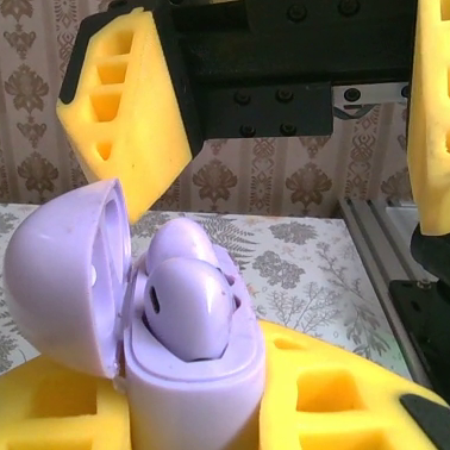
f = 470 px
Give me the range from the camera to the earbud at x=188, y=295. I need it in centimeters. Tell me briefly.

I'd say 6.2 cm.

Not the length, the width: how wide is the earbud at x=188, y=295, in centimeters? Tell me briefly.

Something like 1.3 cm.

